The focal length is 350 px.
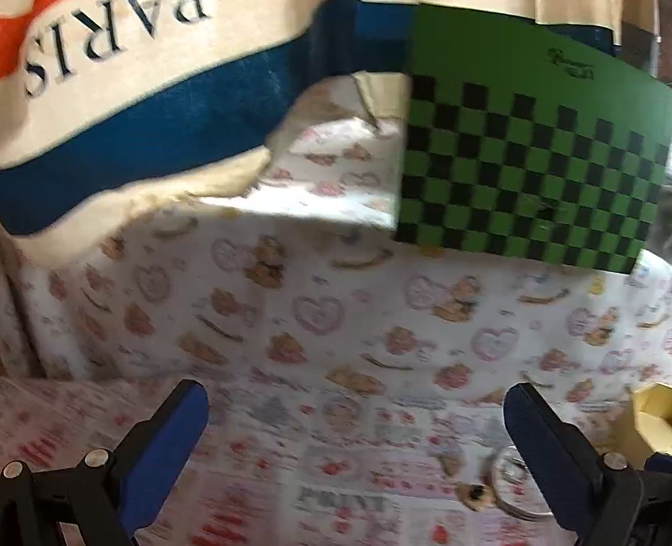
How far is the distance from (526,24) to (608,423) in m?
0.319

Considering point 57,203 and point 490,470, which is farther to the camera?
point 490,470

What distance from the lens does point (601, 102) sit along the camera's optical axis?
133mm

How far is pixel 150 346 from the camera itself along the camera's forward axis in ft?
0.908

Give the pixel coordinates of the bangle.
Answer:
(513,478)

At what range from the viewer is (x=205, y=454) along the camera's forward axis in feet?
0.685

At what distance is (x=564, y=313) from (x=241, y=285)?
23.8cm

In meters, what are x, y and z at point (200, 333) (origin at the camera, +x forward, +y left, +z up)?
(0.268, 0.110, -0.049)

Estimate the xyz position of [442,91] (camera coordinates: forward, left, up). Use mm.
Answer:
(150, -51, 89)

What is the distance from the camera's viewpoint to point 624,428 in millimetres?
195

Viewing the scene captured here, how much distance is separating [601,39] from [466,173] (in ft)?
0.676

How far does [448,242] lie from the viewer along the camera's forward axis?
0.189 meters

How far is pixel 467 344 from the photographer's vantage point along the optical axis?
0.793ft

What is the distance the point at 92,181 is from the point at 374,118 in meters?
0.178

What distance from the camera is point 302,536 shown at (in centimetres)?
15.8

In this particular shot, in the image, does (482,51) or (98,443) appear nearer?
(482,51)

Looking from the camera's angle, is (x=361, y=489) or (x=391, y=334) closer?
(x=361, y=489)

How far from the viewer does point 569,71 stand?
0.130 meters
